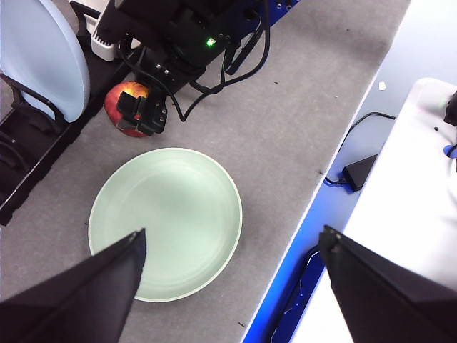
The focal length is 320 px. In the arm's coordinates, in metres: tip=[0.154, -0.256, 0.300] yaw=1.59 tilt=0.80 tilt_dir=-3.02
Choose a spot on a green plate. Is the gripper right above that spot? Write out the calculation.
Green plate: at (173, 192)
Going straight down, the gripper lands at: (259, 294)
Offset right in the image ≈ -0.114 m
Offset up in the image ≈ 0.133 m
Image right, in the arm's axes = (cos(yaw), sin(yaw)) = (cos(1.59), sin(1.59)) = (-0.019, 1.000)
Image up, in the arm's axes = (-sin(yaw), cos(yaw)) = (-1.000, -0.019)
Move = offset right · image right + offset up · image up = -0.114 · (-0.019, 1.000) + 0.133 · (-1.000, -0.019) = (-0.131, -0.117) m
Goal = tip + move = (0.154, -0.256) + (-0.131, -0.117) = (0.023, -0.373) m
Distance to move = √((-0.131)² + (-0.117)²) = 0.176 m
Lined up (within 0.02 m)? 0.176 ≥ 0.02, so no
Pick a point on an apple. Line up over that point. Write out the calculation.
Apple: at (137, 89)
Going straight down, the gripper lands at: (259, 294)
Offset right in the image ≈ -0.156 m
Offset up in the image ≈ 0.262 m
Image right, in the arm's axes = (cos(yaw), sin(yaw)) = (cos(1.59), sin(1.59)) = (-0.019, 1.000)
Image up, in the arm's axes = (-sin(yaw), cos(yaw)) = (-1.000, -0.019)
Move = offset right · image right + offset up · image up = -0.156 · (-0.019, 1.000) + 0.262 · (-1.000, -0.019) = (-0.259, -0.161) m
Goal = tip + move = (0.154, -0.256) + (-0.259, -0.161) = (-0.105, -0.417) m
Distance to move = √((-0.259)² + (-0.161)²) = 0.305 m
Already lined up (within 0.02 m)? 0.305 ≥ 0.02, so no
